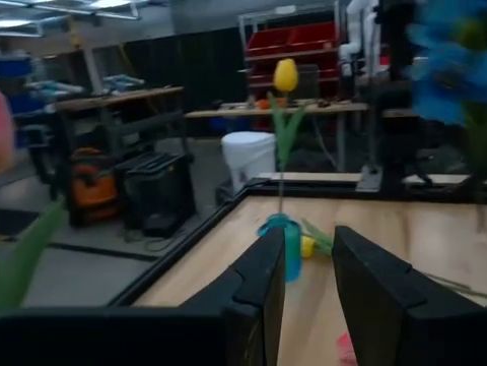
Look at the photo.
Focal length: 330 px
If an object at the centre and the leaf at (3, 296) were listed from left to right, would the leaf be listed before or after the centre object?
before
After a horizontal flip (left swapped with right), which half of the image would the leaf be in, left or right?
right
